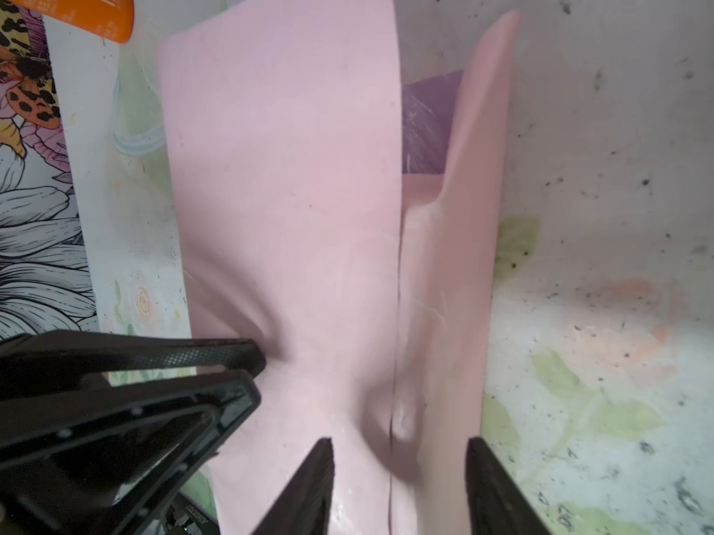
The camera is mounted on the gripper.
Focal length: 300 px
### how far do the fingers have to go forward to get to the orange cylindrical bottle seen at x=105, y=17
~28.3 cm

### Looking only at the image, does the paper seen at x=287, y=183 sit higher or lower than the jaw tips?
Higher

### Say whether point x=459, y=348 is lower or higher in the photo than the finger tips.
Higher

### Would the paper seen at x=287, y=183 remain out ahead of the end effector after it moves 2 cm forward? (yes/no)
Yes

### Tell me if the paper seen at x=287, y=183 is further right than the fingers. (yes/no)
No

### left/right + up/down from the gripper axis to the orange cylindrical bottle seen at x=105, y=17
Left 26.0 cm, then up 16.7 cm

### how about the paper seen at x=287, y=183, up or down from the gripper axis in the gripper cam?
Up

